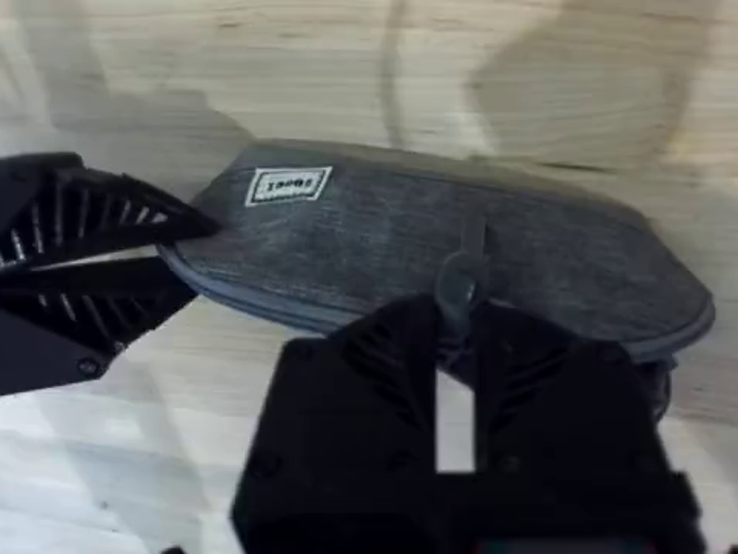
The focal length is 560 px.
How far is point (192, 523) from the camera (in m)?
0.422
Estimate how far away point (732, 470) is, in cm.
31.5
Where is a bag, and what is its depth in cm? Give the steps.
Location: (569, 253)
Opposite edges: (223, 226), (697, 277)
Size in the image = sqrt((697 - 223)**2 + (277 - 226)**2) = 477 px
Actual size ~ 20.0 cm
Distance = focal length * actual size / size in the image = 560 * 20.0 / 477 = 23.5 cm
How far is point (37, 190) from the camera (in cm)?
19.7
